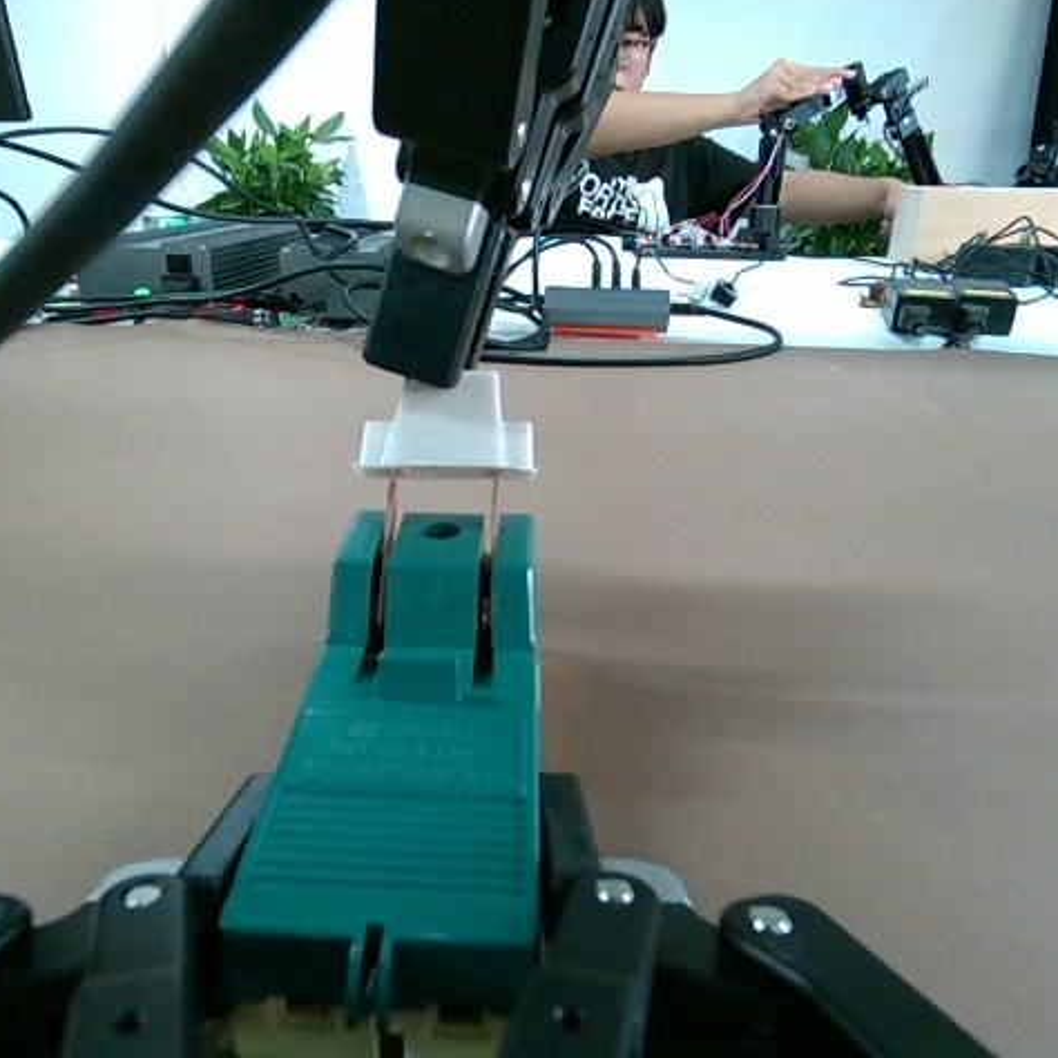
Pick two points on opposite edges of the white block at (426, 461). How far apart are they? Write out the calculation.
Actual size ≈ 3.8 cm
Edges: (361, 473), (533, 443)
Size in the image = √((533 - 361)² + (473 - 443)²) = 175 px
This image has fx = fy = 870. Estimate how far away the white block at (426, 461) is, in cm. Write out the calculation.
Depth = focal length × actual size / size in the image = 870 × 3.8 / 175 = 18.9 cm
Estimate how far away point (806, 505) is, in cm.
33.2
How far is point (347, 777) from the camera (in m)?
0.139
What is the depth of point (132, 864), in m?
0.163
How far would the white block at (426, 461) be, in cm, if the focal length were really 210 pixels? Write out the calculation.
Depth = focal length × actual size / size in the image = 210 × 3.8 / 175 = 4.6 cm
